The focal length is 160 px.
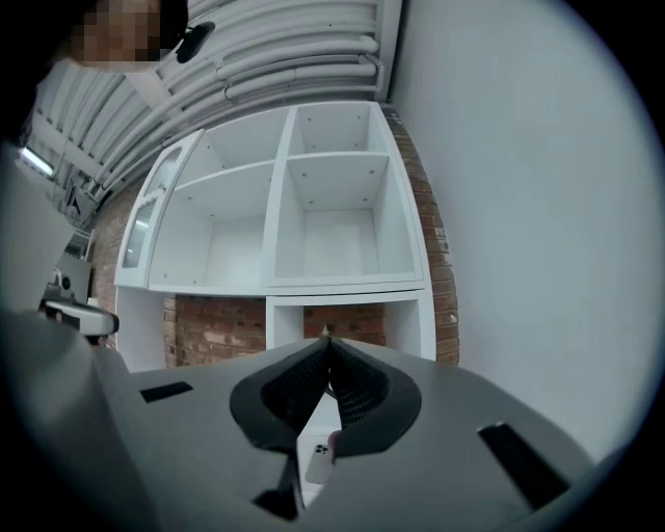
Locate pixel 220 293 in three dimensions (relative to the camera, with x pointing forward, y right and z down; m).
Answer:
(0.275, -0.226, 0.057)

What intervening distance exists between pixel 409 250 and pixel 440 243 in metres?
0.46

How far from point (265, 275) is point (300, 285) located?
7.1 centimetres

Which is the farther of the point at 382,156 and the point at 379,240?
the point at 379,240

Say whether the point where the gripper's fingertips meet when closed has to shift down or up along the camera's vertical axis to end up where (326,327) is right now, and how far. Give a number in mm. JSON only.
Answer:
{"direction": "down", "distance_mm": 176}

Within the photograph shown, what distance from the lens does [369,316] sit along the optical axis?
0.56 meters

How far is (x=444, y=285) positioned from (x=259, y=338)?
0.77 metres

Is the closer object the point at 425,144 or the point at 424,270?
the point at 424,270

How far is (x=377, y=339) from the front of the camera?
0.54 meters

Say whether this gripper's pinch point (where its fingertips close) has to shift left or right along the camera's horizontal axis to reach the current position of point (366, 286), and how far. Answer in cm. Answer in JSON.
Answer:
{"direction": "right", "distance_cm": 6.6}

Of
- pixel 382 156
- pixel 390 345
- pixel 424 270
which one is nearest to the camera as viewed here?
pixel 424 270

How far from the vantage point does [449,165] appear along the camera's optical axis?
501 millimetres

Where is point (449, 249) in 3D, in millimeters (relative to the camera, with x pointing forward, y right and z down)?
(595, 512, -68)

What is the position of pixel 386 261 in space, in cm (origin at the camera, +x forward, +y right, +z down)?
(43.7, 15.3, -1.2)

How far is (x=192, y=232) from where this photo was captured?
0.46 meters

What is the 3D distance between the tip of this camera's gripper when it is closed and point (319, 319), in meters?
0.48

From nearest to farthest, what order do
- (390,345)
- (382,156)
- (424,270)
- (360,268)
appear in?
(424,270), (382,156), (390,345), (360,268)

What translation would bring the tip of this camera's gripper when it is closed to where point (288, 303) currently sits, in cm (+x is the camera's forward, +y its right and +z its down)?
(16.1, -7.1, 1.5)

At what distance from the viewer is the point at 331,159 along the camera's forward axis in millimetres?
351

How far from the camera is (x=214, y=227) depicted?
58.2 cm

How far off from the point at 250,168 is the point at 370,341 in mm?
672

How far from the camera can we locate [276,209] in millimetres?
310

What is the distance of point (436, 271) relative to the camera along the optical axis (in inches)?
22.89

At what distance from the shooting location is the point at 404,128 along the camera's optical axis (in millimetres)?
777

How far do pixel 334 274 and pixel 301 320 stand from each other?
18.3 cm

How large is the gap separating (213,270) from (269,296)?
455 mm
